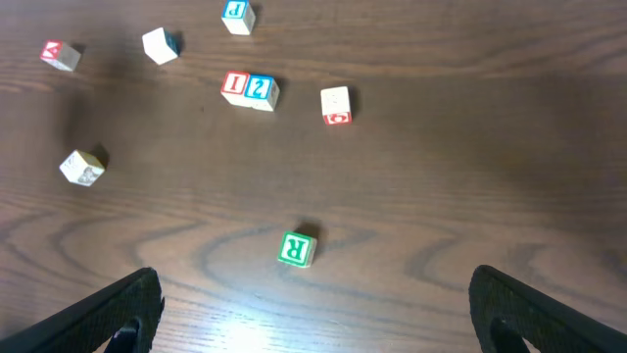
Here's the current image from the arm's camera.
Along the gripper's pointing direction, how far is the fingertip plane from the red-edged block near column 236, row 78? (Unit: mm)
317 mm.
Along the gripper's pointing direction, how far is the fingertip plane from the green-edged cube? (Unit: mm)
182 mm.
Along the approach vector, what's the offset from the TCP to the white block near column 81, row 168? (Unit: mm)
284 mm.
